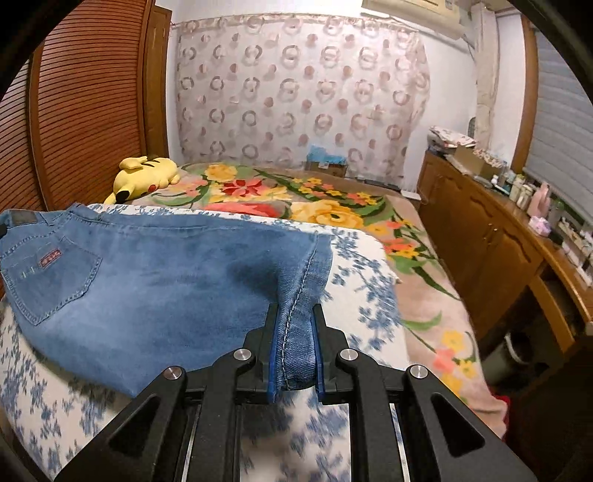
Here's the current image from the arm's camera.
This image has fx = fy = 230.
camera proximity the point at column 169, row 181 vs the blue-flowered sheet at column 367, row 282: blue-flowered sheet at column 367, row 282
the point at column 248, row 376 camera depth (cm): 7.0
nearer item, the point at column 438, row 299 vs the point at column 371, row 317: point at column 371, row 317
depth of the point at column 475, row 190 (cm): 104.9
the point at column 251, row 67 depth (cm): 140.3
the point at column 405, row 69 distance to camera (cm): 124.9
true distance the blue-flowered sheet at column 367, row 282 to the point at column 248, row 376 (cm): 18.8
